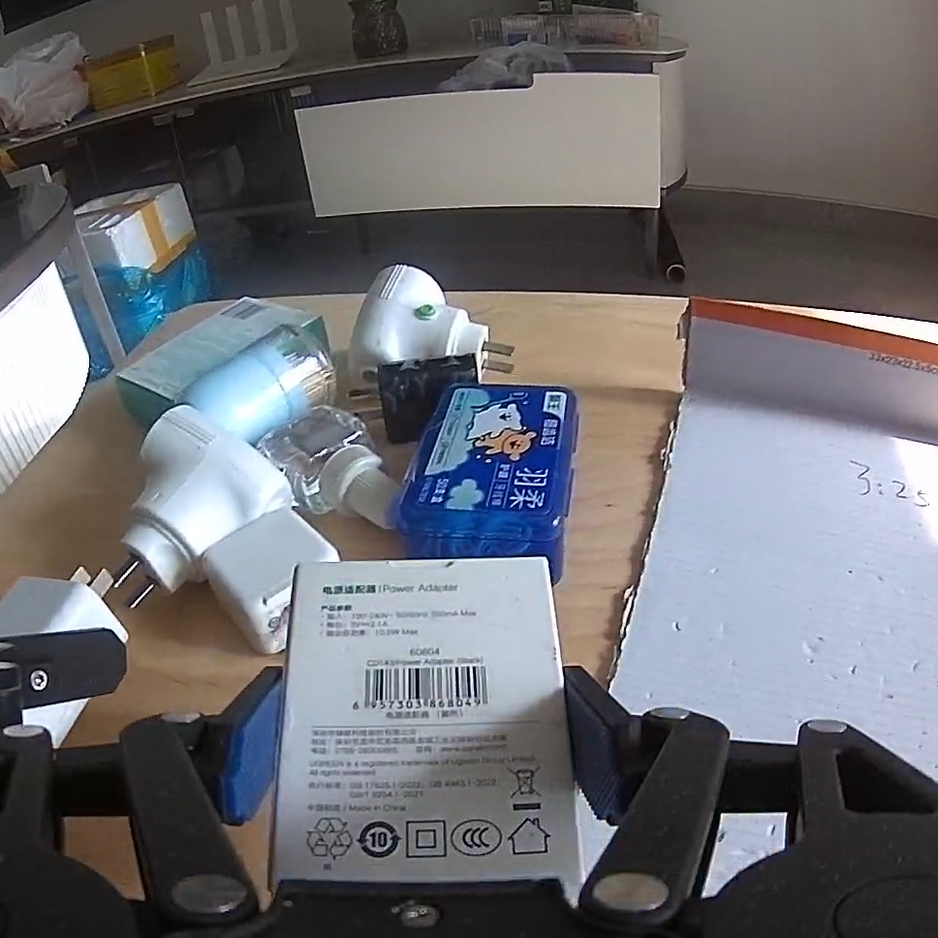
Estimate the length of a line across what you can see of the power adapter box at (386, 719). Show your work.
True size ≈ 4.9 cm
Edges: (284, 716), (567, 725)
Apparent size = √((567 - 284)² + (725 - 716)²) = 283 px
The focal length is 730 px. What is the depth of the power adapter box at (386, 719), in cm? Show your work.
Distance from the camera = focal length · true size / apparent size = 730 · 4.9 / 283 = 12.6 cm
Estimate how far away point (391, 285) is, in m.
0.34
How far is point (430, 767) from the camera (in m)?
0.11
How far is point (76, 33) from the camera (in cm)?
122.8
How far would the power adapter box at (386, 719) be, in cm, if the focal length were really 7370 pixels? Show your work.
Distance from the camera = focal length · true size / apparent size = 7370 · 4.9 / 283 = 127.6 cm
